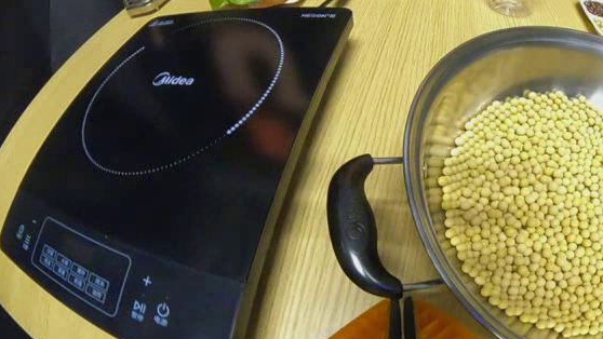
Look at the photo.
The distance between the lens and the black induction cooktop @ 179,167 is 224 mm.
From the viewpoint of this photo, the spot at 540,315 is 152 mm away.
The spot at 179,125 is at a depth of 246 mm.
